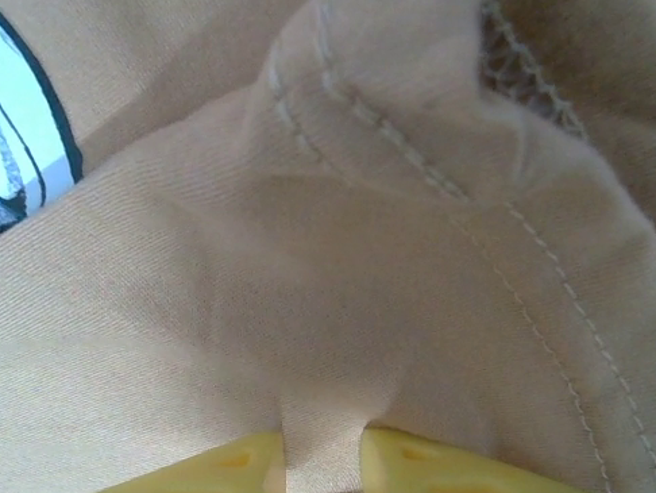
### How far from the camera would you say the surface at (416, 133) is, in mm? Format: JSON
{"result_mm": 68}

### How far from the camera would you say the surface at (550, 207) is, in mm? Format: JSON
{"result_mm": 72}

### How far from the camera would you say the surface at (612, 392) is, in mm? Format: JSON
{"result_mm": 80}

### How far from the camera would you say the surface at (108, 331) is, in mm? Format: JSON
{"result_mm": 93}

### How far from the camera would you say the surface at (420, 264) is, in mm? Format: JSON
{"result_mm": 82}

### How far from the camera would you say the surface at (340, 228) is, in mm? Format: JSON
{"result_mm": 82}

